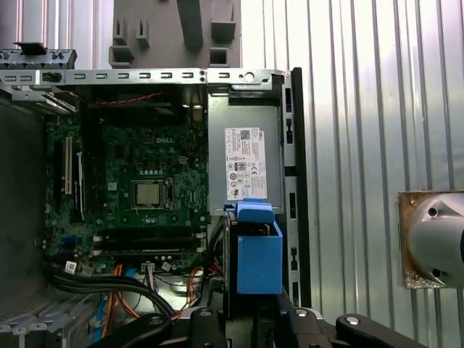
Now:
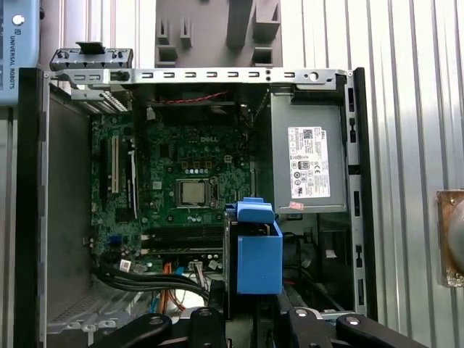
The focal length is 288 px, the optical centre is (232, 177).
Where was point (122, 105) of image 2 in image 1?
[72, 106]
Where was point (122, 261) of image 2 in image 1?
[68, 262]
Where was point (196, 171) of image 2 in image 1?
[151, 172]
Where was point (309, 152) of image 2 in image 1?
[246, 153]
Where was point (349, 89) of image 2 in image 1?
[287, 89]
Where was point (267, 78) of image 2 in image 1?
[201, 79]
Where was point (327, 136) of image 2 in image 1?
[265, 137]
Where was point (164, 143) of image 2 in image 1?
[119, 144]
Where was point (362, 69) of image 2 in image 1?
[300, 69]
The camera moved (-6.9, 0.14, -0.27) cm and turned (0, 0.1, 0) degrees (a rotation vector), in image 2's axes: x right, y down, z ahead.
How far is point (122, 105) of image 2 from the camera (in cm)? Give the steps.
Match in image 1: (72, 106)
Lens distortion: small
With the camera's turn undone = (72, 106) rotated by (0, -0.1, 0) degrees = (71, 106)
Disparity in x = 71 - 122 = -51 px
Pixels from centre = 71 - 232 = -161 px
Depth = (focal length × move right - pixels from centre × move ahead) / disparity = (288 × (-6.9) - (-161) × (-0.27)) / (-51) = (-1987.2 - 43.47) / (-51) = -2030.67 / (-51) = 39.8 cm
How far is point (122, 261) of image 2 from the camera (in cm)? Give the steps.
Match in image 1: (68, 262)
Lens distortion: small
With the camera's turn undone = (68, 262) rotated by (0, -0.1, 0) degrees = (67, 262)
Disparity in x = 67 - 122 = -55 px
Pixels from centre = 67 - 232 = -165 px
Depth = (focal length × move right - pixels from centre × move ahead) / disparity = (288 × (-6.9) - (-165) × (-0.27)) / (-55) = (-1987.2 - 44.55) / (-55) = -2031.75 / (-55) = 36.9 cm
